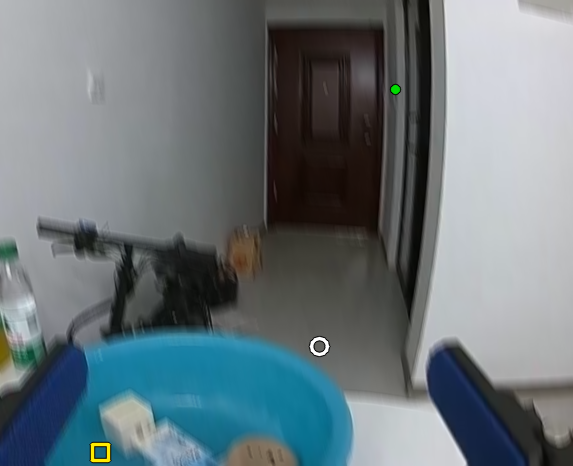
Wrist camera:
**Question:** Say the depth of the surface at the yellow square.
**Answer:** Estimated at 1.3ft.

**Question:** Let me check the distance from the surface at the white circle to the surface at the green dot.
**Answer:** I get 7.4ft.

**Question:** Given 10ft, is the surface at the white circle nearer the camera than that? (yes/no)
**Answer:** Yes

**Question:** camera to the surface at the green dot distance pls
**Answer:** I'd estimate 10.6ft.

